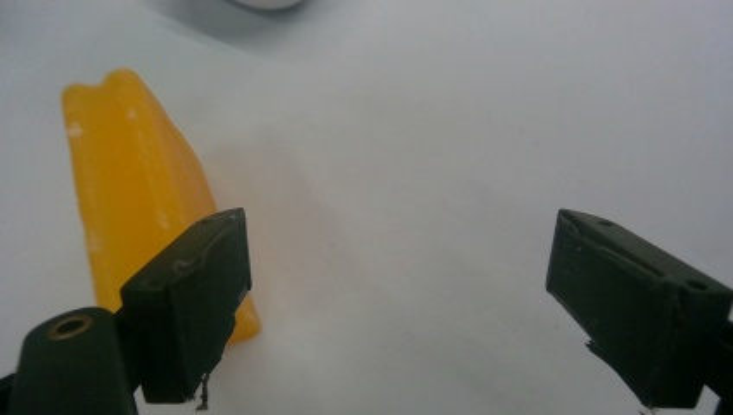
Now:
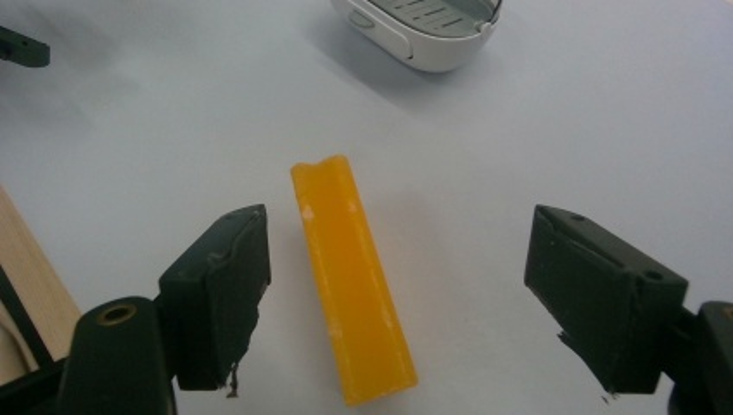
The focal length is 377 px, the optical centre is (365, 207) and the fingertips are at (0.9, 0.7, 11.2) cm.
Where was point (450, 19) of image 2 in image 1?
out of view
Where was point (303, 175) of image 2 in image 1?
[77, 96]
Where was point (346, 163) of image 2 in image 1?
[138, 81]
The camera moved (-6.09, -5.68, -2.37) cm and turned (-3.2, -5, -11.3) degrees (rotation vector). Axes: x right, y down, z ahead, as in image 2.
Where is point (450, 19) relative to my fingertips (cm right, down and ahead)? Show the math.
Match in image 1: out of view, so can't triangulate
Estimated depth ≈ 26.5 cm
Right of the camera = (x - centre x) × depth / focal length = (450 - 365) × 26.5 / 377 = 6.0 cm
Down from the camera = (y - centre y) × depth / focal length = (19 - 207) × 26.5 / 377 = -13.2 cm
From the fingertips = (right, down, depth) - fingertips = (6.0, -13.2, 26.5) - (0.9, 0.7, 11.2) = (5.1, -13.9, 15.3) cm
Would closing now pinch that exact spot? no
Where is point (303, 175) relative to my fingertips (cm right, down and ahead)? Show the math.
Match in image 1: (77, 96)
Lens distortion: small
With the camera's turn undone = (77, 96) rotated by (3.2, 5, 11.3) degrees = (148, 30)
Disparity in x = 148 - 303 = -155 px
Pixels from centre = 148 - 365 = -217 px
Depth = (focal length × move right - pixels from centre × move ahead) / disparity = (377 × (-6.09) - (-217) × (-2.37)) / (-155) = (-2295.93 - 514.29) / (-155) = -2810.22 / (-155) = 18.1 cm
Right of the camera = (x - centre x) × depth / focal length = (303 - 365) × 18.1 / 377 = -3.0 cm
Down from the camera = (y - centre y) × depth / focal length = (175 - 207) × 18.1 / 377 = -1.5 cm
From the fingertips = (right, down, depth) - fingertips = (-3.0, -1.5, 18.1) - (0.9, 0.7, 11.2) = (-3.9, -2.2, 6.9) cm
Would closing now pinch that exact spot? no
